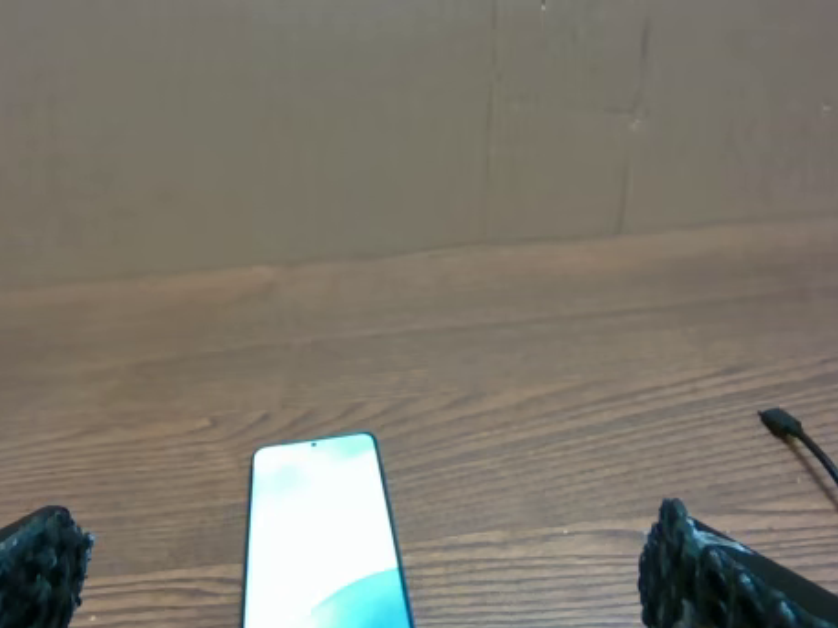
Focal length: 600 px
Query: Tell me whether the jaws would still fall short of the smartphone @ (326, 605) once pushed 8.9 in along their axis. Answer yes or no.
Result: no
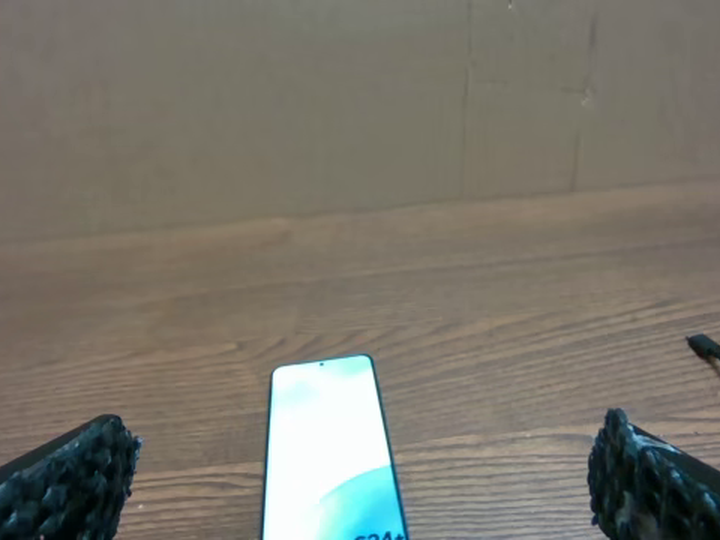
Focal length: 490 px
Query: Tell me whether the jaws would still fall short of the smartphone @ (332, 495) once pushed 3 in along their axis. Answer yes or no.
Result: yes
